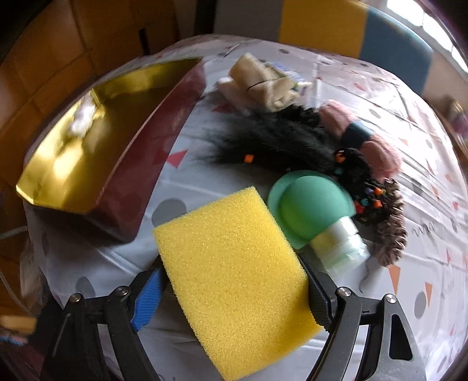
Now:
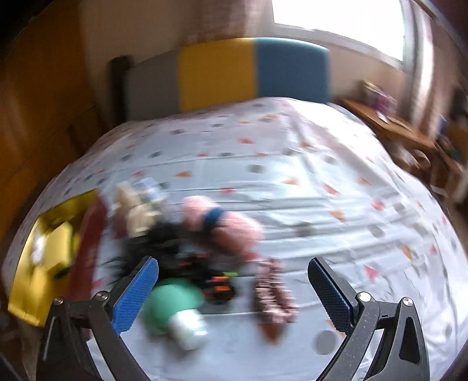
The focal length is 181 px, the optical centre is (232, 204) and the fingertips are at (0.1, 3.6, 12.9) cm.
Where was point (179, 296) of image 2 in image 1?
[338, 194]
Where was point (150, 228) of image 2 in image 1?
[284, 109]
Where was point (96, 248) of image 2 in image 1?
[183, 117]
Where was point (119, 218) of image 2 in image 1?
[229, 92]
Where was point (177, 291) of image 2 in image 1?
[335, 189]
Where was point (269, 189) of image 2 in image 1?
[388, 135]
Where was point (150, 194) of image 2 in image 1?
[287, 74]
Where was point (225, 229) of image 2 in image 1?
[380, 147]
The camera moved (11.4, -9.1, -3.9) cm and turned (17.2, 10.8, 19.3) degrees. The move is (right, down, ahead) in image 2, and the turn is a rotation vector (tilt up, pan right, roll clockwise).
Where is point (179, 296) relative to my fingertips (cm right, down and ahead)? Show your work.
In image 1: (338, 194)
Lens distortion: too large to triangulate
Depth: about 17.2 cm
Right of the camera: about -5.8 cm
Down from the camera: about 10.0 cm
From the fingertips = (right, down, depth) - fingertips = (-5.8, 10.0, 17.2) - (0.1, 3.6, 12.9) = (-5.9, 6.4, 4.3) cm
Is that point where the fingertips would close? no
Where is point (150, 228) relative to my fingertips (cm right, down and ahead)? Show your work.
In image 1: (284, 109)
Lens distortion: too large to triangulate
Depth: about 23.3 cm
Right of the camera: about -11.6 cm
Down from the camera: about 3.4 cm
From the fingertips = (right, down, depth) - fingertips = (-11.6, 3.4, 23.3) - (0.1, 3.6, 12.9) = (-11.7, -0.2, 10.4) cm
Is that point where the fingertips would close? no
